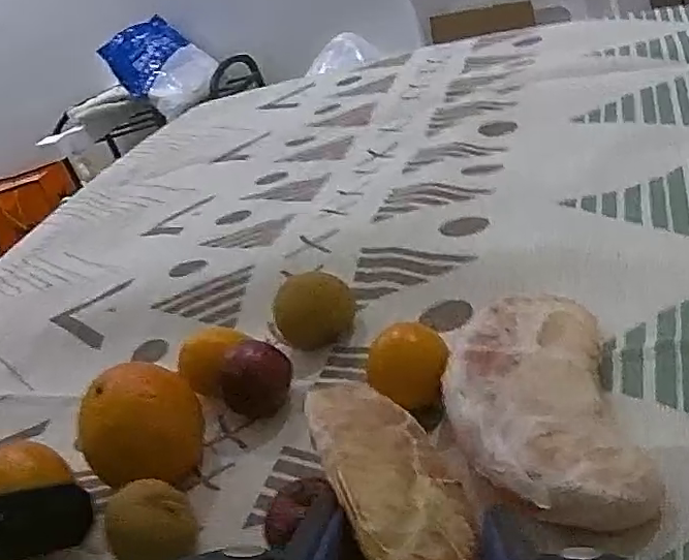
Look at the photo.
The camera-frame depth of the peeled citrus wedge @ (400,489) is 159 mm.
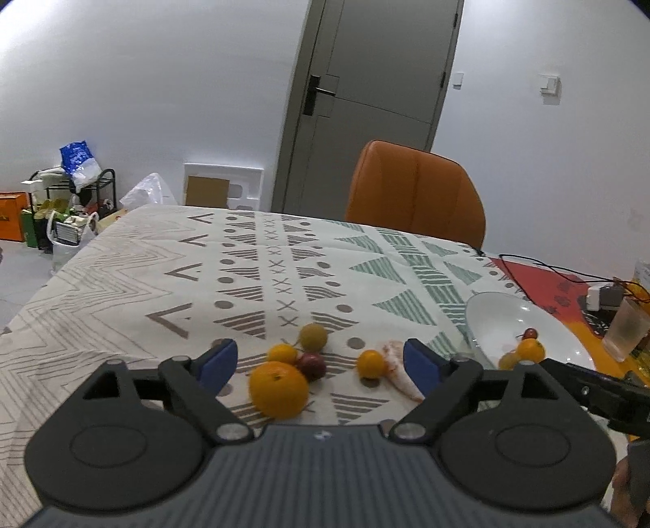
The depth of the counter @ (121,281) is 282 mm.
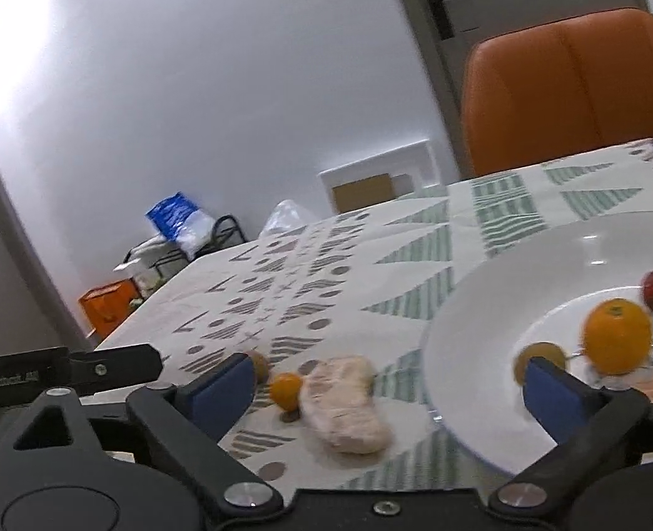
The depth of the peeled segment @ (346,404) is 260 mm.
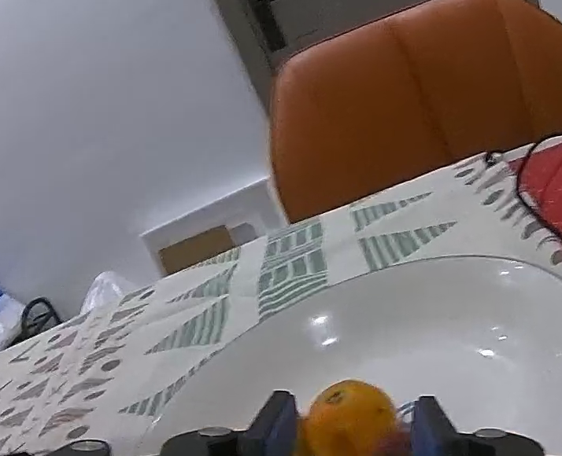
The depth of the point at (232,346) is 314 mm.
